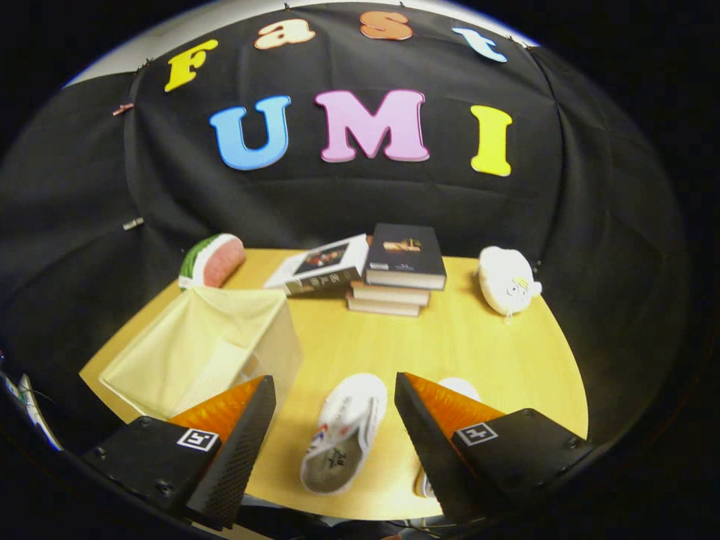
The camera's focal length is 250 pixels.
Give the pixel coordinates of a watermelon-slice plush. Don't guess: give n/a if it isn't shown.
column 213, row 260
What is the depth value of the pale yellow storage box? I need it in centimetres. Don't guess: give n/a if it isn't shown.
38.1 centimetres
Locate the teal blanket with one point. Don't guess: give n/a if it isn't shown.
n/a
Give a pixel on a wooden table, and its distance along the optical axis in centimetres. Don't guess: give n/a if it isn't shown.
column 487, row 352, 40.5 centimetres
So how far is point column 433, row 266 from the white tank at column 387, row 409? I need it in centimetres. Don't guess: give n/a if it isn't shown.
n/a
